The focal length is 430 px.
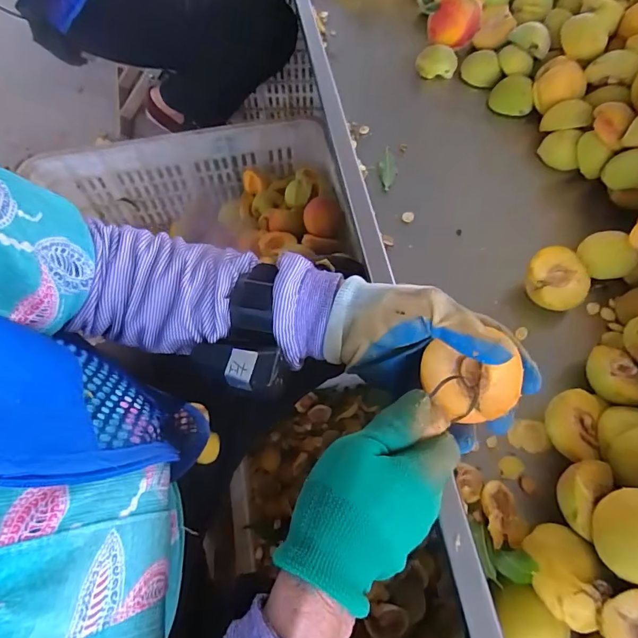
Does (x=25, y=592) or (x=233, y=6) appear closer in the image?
(x=25, y=592)

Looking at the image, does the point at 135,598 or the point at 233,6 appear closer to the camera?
the point at 135,598

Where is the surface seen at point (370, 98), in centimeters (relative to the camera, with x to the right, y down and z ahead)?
(7.7, -33.1, 63.8)

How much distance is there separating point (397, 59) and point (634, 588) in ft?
2.205

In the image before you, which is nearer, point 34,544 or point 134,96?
point 34,544

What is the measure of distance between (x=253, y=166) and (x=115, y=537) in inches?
27.42

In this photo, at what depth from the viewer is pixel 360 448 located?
23.6 centimetres

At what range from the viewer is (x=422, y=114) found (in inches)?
23.92

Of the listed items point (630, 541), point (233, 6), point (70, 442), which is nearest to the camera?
point (70, 442)

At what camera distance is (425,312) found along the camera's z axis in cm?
26.7

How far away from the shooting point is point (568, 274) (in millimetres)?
415

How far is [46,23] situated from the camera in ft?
2.765

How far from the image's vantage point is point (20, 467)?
170 millimetres

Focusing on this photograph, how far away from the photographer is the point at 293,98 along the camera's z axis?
3.398ft

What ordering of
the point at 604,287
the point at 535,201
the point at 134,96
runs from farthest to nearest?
the point at 134,96 → the point at 535,201 → the point at 604,287

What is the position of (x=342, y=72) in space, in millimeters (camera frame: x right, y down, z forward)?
(36, -380, 657)

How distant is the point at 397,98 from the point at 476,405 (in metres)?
0.519

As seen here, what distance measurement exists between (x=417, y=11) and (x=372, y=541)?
2.589 feet

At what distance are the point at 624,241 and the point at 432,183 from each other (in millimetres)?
262

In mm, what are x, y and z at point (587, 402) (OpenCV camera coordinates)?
(224, 69, 355)

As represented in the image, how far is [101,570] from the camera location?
20.1 centimetres

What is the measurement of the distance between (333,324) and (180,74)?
99.9cm

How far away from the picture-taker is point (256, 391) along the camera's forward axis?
0.551 metres
